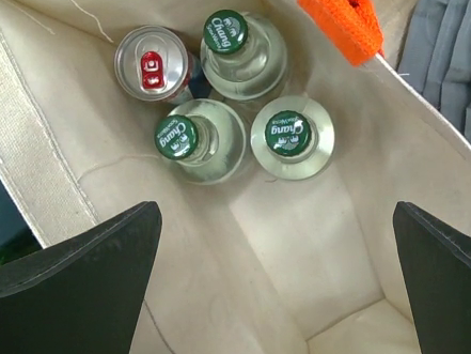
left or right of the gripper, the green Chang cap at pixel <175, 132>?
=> It's left for the green Chang cap at pixel <175, 132>.
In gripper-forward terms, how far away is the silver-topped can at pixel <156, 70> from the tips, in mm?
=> Around 149 mm forward.
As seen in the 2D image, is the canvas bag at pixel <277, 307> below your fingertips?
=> Yes.
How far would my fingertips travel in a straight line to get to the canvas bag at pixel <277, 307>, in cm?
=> Looks like 26.0 cm.
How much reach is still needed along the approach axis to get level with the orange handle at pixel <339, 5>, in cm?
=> Looks like 6.3 cm.
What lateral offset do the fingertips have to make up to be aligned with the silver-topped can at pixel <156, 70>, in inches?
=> 3.4 in to the left, approximately.
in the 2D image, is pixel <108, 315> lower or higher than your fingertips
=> In the 2D image, pixel <108, 315> appears lower than the fingertips.
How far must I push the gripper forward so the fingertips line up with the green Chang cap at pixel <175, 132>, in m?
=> About 0.090 m along the axis.
